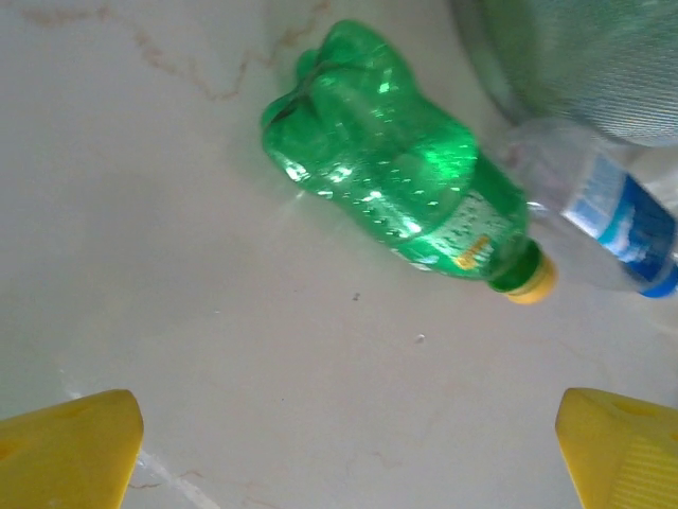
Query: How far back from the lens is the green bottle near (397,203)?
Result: Around 6.0 in.
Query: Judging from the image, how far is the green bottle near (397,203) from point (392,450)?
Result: Just about 5.9 in.
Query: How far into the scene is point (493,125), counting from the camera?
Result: Its depth is about 9.3 in.
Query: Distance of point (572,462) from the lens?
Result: 3.5 in or so.
